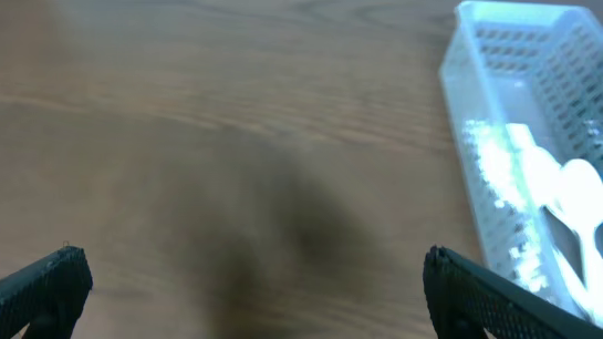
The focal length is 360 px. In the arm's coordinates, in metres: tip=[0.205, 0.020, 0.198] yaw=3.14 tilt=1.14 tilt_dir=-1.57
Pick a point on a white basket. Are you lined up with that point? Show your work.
White basket: at (470, 106)
Spot straight below the gripper: below the picture
Gap right in the picture: about 0.214 m
Gap up in the picture: about 0.216 m
Picture right, in the arm's axes = (cos(yaw), sin(yaw)) = (cos(3.14), sin(3.14)) = (-1.000, 0.002)
Picture up, in the arm's axes = (-sin(yaw), cos(yaw)) = (-0.002, -1.000)
Move = gap right * picture right + gap up * picture up = 0.214 * (-1.000, 0.002) + 0.216 * (-0.002, -1.000) = (-0.214, -0.216) m
Target = tip + move = (0.205, 0.020) + (-0.214, -0.216) = (-0.009, -0.196) m
Length of the move = sqrt((-0.214)^2 + (-0.216)^2) = 0.304 m
Lined up (within 0.02 m)? 0.304 >= 0.02, so no
